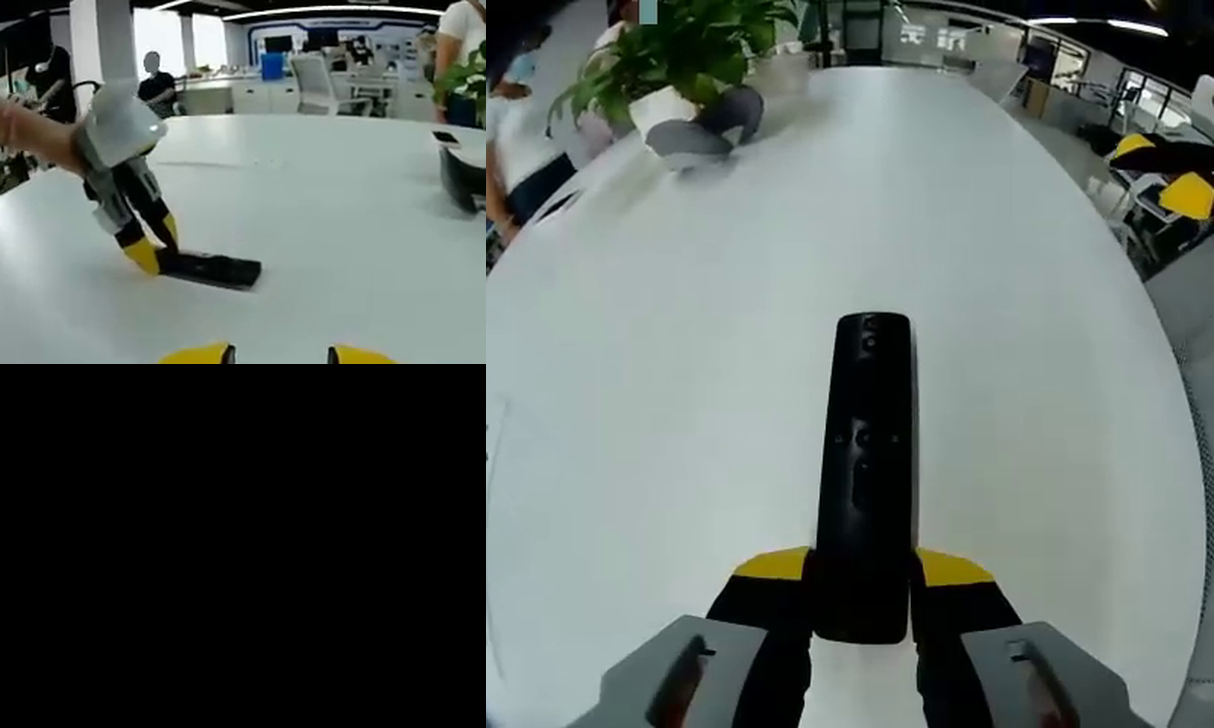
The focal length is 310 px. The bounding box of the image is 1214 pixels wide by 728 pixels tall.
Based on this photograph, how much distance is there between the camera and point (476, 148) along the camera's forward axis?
2.120ft

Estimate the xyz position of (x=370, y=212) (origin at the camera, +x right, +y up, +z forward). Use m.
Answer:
(0.182, -0.043, 0.409)

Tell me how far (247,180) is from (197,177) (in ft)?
0.341

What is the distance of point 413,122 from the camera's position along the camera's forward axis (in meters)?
0.930

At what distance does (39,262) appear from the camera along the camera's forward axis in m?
0.365

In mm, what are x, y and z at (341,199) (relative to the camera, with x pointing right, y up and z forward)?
(152, -27, 455)

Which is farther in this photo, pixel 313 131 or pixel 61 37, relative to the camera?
pixel 61 37

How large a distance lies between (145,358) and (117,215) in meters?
0.144

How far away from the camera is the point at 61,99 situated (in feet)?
7.241

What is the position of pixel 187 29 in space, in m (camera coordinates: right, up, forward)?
(-1.062, 2.788, 5.064)

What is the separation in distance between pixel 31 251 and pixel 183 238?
0.262m

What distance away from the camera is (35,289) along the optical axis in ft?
1.015

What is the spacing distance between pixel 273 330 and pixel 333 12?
19.013 ft

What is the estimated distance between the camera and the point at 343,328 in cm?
23.1

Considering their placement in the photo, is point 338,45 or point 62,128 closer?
point 62,128

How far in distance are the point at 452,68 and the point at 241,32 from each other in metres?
5.413

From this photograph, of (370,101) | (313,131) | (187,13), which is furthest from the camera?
(187,13)

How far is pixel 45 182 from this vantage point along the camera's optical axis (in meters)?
0.718

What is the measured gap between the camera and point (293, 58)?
2.137 metres

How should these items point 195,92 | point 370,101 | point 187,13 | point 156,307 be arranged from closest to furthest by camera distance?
point 156,307 → point 370,101 → point 195,92 → point 187,13

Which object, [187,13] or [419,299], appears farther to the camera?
[187,13]

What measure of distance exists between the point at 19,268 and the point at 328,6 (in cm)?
582.4

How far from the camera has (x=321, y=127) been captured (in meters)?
0.916
